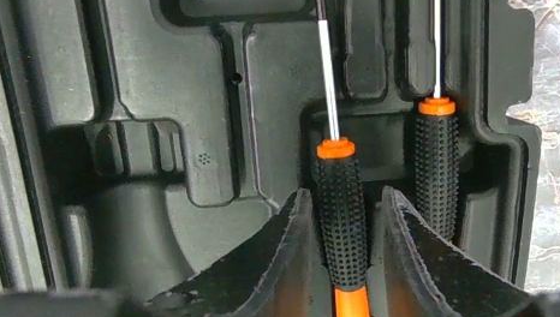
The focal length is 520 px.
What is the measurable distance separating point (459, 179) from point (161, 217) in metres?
0.10

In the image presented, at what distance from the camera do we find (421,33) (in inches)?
5.61

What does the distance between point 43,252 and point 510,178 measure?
13.6 cm

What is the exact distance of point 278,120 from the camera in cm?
15.0

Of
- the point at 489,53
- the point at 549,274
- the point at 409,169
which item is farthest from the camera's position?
the point at 549,274

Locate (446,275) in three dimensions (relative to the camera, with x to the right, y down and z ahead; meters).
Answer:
(0.027, 0.019, 0.082)

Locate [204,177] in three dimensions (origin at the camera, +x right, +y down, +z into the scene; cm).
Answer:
(-2.1, 0.5, 15.5)

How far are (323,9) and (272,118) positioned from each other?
3.4cm

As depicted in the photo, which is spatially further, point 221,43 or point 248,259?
point 221,43

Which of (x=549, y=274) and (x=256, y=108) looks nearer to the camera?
(x=256, y=108)

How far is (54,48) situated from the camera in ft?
0.47

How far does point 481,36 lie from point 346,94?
41 mm

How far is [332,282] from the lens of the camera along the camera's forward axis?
16.0 cm

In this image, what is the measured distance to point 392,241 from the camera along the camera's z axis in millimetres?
115

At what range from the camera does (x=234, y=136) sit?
0.15m

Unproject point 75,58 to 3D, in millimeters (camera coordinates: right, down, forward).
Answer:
(-54, -27, 146)

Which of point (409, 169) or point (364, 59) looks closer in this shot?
point (364, 59)

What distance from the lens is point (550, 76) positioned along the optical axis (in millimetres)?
171

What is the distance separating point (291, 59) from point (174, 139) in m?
0.05

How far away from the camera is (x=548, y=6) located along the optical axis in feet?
0.54

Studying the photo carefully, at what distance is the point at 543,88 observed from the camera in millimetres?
172

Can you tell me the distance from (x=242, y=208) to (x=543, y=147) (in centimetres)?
11.0

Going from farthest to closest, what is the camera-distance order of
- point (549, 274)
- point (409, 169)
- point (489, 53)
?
point (549, 274) > point (409, 169) > point (489, 53)
